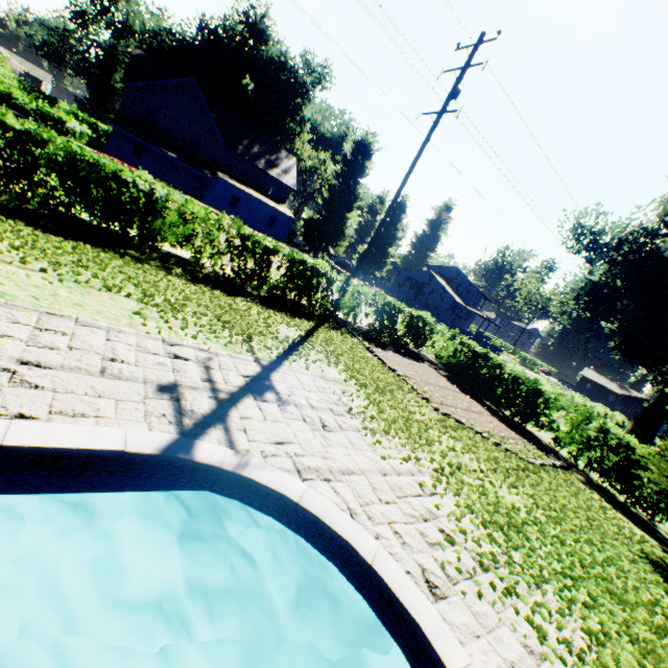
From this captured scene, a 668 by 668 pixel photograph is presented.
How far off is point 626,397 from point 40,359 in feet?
320

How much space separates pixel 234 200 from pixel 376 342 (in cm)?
3262

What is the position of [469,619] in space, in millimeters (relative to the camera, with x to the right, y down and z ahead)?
(1333, 2816, 3295)

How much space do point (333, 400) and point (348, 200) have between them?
3557 cm

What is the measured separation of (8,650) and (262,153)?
4919 centimetres

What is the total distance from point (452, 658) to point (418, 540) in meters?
1.22

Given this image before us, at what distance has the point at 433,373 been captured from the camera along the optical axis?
45.8 feet

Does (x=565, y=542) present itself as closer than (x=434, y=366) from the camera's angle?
Yes

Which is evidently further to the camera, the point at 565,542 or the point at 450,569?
the point at 565,542

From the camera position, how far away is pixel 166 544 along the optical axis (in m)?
3.74

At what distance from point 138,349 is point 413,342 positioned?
41.9ft

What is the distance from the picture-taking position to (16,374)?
10.8 feet

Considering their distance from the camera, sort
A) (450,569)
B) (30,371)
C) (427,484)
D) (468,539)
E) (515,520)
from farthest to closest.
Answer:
(515,520) > (427,484) > (468,539) > (450,569) > (30,371)

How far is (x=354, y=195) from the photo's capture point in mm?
38594

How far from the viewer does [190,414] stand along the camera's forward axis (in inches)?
158

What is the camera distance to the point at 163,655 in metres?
4.24

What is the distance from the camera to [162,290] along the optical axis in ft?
23.4

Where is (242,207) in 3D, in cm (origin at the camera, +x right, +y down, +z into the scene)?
(-1076, -1494, 3934)

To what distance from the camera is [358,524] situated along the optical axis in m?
3.67

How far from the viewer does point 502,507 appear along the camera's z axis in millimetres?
5812

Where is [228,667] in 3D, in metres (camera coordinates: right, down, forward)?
(-1.30, 4.10, 4.11)

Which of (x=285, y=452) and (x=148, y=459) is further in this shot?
(x=285, y=452)

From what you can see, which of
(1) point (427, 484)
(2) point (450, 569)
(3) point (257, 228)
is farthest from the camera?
(3) point (257, 228)
